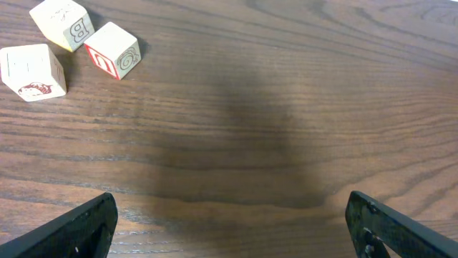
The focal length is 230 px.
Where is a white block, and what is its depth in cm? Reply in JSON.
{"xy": [32, 70], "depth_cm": 16.8}
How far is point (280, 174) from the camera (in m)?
0.214
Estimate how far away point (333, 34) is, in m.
0.305
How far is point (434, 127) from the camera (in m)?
0.283
